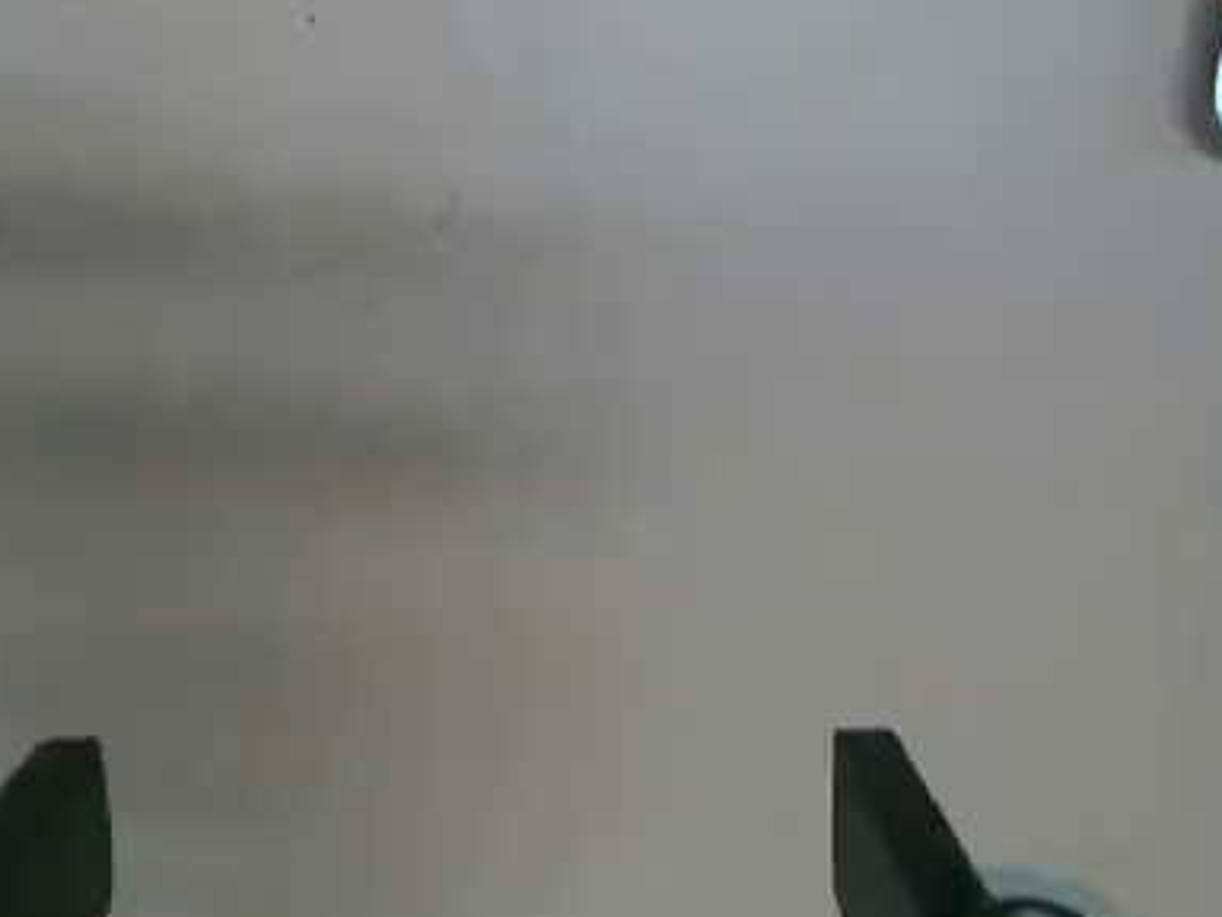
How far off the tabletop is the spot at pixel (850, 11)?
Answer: 0.000 m.
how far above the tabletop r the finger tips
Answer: 0.385 m.
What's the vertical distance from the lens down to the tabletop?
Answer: 0.531 m.
